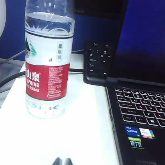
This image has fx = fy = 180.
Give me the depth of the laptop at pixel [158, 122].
roughly 28.6 cm

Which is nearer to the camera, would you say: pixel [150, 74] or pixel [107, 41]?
pixel [150, 74]

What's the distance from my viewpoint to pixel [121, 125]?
roughly 26.7 cm

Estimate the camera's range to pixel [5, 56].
roughly 59.7 cm

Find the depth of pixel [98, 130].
roughly 27.2 cm

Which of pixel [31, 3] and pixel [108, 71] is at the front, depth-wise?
pixel [31, 3]

